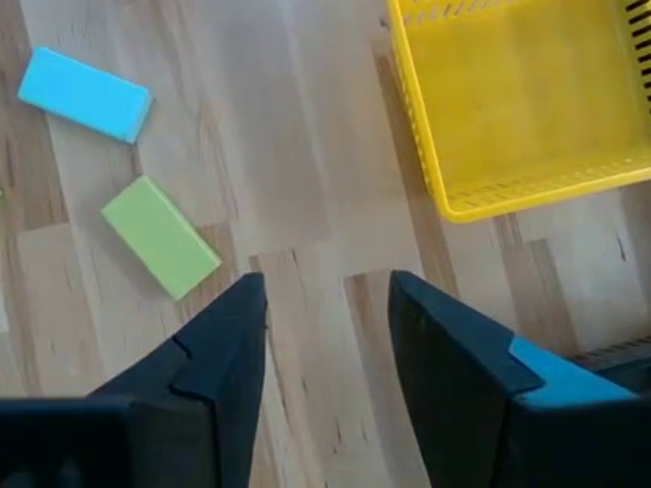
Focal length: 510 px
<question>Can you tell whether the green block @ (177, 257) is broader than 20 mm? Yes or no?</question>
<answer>Yes.</answer>
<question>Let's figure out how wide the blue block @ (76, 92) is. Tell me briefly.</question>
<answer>From the image, the width of the blue block @ (76, 92) is estimated at 28 mm.</answer>
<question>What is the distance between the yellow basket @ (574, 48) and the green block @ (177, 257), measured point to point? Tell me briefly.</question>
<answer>As the crow flies, the yellow basket @ (574, 48) to the green block @ (177, 257) is 242 mm.</answer>
